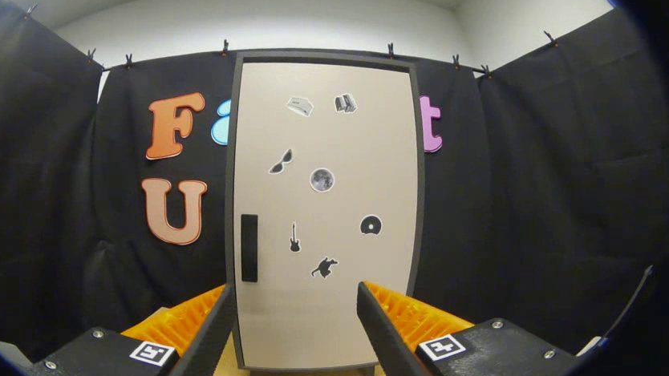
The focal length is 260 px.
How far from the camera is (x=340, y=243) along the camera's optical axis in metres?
0.470

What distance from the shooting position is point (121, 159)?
86.6 cm

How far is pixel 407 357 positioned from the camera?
0.077 meters

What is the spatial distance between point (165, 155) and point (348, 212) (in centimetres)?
84.5

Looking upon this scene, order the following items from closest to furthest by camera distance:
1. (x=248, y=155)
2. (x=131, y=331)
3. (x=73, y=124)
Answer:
(x=131, y=331)
(x=248, y=155)
(x=73, y=124)

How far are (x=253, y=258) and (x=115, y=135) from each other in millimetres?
1002

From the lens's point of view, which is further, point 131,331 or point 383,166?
point 383,166

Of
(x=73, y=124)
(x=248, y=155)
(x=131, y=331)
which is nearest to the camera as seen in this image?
(x=131, y=331)

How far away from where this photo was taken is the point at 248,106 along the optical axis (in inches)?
17.36

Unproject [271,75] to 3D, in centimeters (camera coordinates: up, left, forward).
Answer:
(24.6, 11.4, 44.9)

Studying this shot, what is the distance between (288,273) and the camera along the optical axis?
1.484 feet

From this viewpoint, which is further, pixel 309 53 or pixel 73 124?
pixel 73 124

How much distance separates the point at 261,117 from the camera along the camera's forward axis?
445 millimetres

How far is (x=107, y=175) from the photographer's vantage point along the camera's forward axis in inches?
31.96

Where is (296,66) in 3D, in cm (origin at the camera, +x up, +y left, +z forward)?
(27.1, 6.7, 45.9)

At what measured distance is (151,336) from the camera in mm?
73

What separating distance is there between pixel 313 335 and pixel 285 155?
425 mm

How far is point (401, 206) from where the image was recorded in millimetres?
492

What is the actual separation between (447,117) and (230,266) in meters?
1.118

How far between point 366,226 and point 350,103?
264 mm

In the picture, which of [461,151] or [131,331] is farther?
[461,151]

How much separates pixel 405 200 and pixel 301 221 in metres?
0.202

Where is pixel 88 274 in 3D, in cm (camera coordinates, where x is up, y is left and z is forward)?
(-43.7, 98.5, 66.5)
